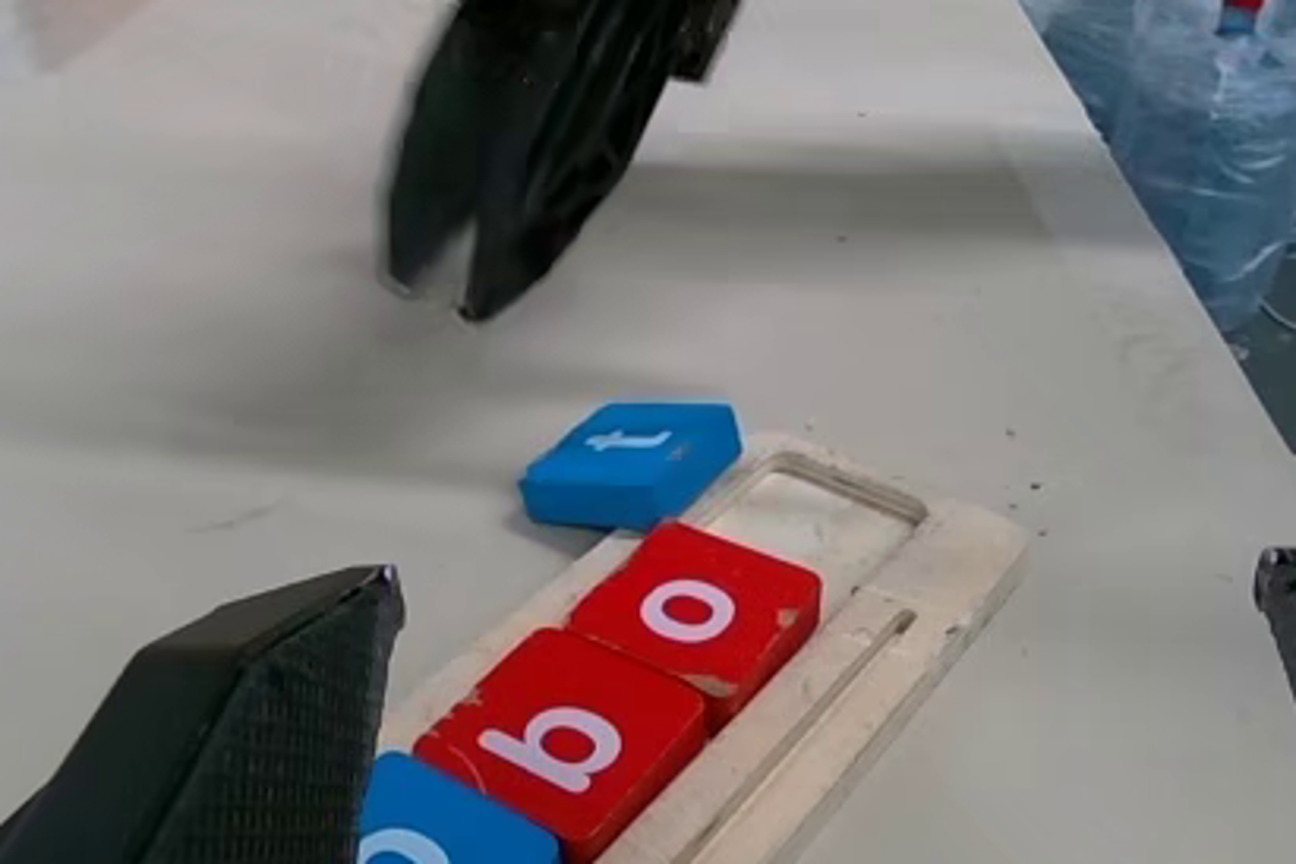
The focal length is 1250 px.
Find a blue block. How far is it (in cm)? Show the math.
Pixel: (635, 465)
Edge pixels: (531, 466), (726, 466)
Size in pixels = 726 - 531 = 195 px
True size ≈ 3.5 cm
Depth = focal length · true size / size in pixels = 1250 · 3.5 / 195 = 22.4 cm
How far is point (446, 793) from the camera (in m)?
0.16
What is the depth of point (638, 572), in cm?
19.6
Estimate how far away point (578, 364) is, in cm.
26.3
